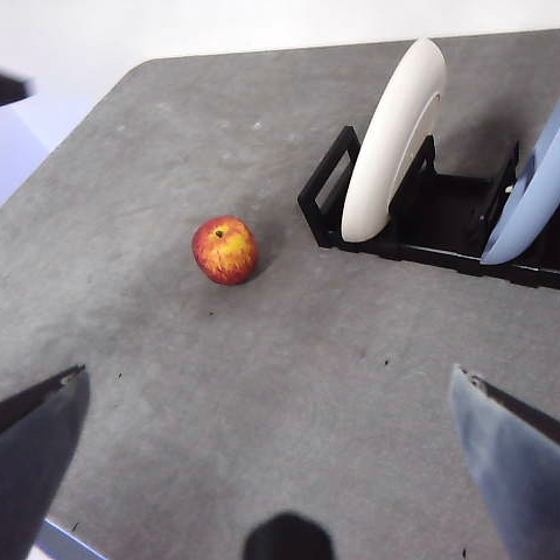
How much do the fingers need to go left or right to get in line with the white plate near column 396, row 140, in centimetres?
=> 9.2 centimetres right, more or less.
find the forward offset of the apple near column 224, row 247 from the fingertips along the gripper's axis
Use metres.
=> Around 0.425 metres to go.
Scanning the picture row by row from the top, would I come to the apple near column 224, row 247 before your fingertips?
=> Yes.
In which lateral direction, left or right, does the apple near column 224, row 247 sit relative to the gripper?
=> Left, as far as I can tell.
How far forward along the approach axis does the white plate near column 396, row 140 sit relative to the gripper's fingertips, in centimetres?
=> Approximately 31.8 centimetres.
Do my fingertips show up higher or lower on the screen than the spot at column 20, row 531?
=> In the picture, the fingertips appear higher than the spot at column 20, row 531.
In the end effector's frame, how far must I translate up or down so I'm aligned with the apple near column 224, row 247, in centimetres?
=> You'd move 10.2 centimetres down.
